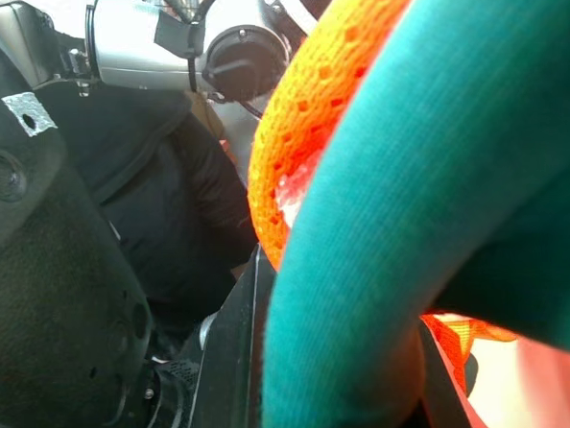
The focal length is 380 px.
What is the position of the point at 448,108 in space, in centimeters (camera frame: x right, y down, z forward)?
(1.9, -1.2, 4.3)

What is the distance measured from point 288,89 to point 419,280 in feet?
0.118

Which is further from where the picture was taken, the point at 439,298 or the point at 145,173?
the point at 145,173

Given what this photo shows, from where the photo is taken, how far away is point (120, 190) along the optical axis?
559 mm

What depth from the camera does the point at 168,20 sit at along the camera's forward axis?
300 millimetres

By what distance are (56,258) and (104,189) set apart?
37.6cm

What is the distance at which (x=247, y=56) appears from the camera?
0.956 feet

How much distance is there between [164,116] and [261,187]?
1.946ft

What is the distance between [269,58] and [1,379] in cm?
25.9

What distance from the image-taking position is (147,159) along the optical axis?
58.0 cm

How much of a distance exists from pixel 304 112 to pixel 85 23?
30.0 cm

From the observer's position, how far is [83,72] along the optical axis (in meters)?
0.298

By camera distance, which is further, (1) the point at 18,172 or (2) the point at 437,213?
(1) the point at 18,172

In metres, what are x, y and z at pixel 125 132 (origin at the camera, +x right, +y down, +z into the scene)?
(-0.234, -0.119, 0.551)

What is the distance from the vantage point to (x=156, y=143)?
0.597 meters

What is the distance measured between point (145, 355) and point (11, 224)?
0.139m

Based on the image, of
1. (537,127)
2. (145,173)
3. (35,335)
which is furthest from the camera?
(145,173)

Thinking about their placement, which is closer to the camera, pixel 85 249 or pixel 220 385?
pixel 220 385

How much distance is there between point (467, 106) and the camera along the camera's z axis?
1.68 inches

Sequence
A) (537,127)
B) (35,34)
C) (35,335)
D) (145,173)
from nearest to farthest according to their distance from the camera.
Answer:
(537,127), (35,335), (35,34), (145,173)

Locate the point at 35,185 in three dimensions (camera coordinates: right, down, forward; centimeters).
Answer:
(-12.7, -1.4, 19.1)

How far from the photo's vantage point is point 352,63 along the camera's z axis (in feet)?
0.192

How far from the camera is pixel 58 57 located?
0.924 ft
